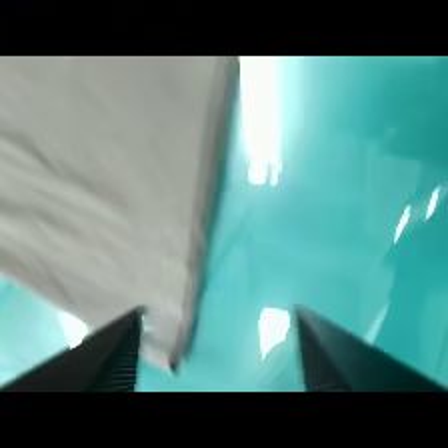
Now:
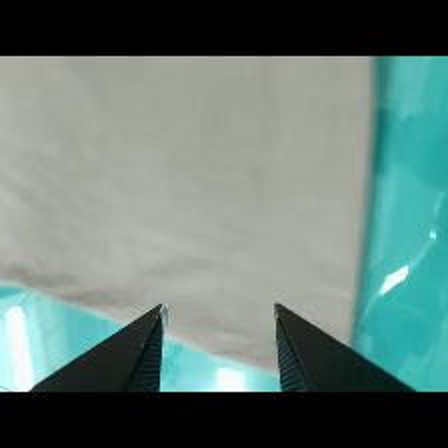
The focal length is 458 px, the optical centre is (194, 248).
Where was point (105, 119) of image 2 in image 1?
out of view
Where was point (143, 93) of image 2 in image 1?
out of view
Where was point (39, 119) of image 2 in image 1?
out of view
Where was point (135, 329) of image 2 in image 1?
on the gripper
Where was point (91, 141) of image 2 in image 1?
out of view
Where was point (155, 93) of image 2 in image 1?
out of view
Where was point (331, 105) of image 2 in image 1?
out of view
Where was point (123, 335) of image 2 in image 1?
on the gripper
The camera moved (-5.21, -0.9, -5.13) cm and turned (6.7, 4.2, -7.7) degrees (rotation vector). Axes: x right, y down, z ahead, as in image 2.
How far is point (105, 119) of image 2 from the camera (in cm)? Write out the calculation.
Same point in image 1: out of view, so can't triangulate
Estimated depth ≈ 31.9 cm
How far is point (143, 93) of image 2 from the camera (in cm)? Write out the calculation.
Same point in image 1: out of view, so can't triangulate
Estimated depth ≈ 29.9 cm
